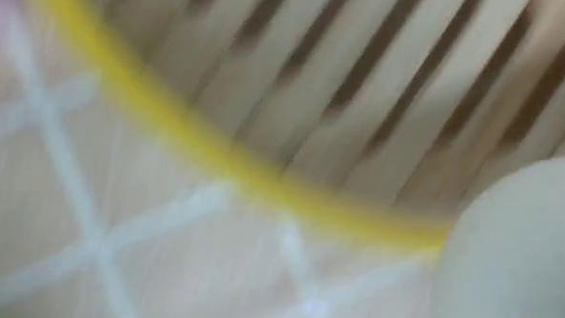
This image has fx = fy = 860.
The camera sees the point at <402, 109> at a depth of 22.4 centimetres.
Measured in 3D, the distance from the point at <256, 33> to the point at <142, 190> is 5.4 centimetres.
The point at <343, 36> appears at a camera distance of 21.9 centimetres.
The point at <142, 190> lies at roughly 23.6 centimetres from the camera.
